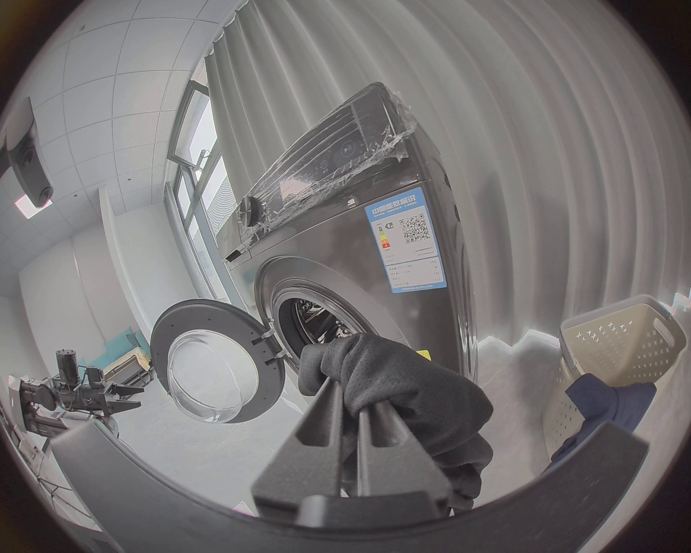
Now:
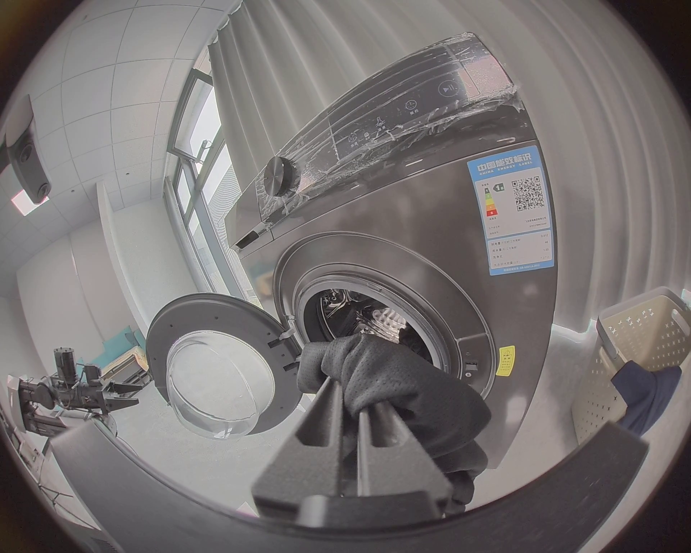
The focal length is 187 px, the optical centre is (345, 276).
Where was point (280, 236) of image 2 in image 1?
[256, 256]
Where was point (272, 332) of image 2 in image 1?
[255, 331]
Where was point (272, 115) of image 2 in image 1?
[263, 131]
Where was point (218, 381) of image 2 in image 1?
[211, 372]
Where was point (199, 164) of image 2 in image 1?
[198, 172]
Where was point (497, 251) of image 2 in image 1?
[394, 275]
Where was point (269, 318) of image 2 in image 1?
[253, 320]
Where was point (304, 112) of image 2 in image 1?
[291, 130]
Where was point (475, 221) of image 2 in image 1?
[376, 252]
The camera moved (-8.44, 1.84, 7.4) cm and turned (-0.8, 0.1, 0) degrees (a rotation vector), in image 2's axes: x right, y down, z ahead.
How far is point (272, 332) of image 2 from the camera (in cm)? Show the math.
In image 1: (255, 331)
Lens distortion: too large to triangulate
Estimated depth ~ 41.5 cm
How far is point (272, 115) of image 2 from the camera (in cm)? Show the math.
In image 1: (263, 131)
Lens distortion: too large to triangulate
Estimated depth ~ 77.5 cm
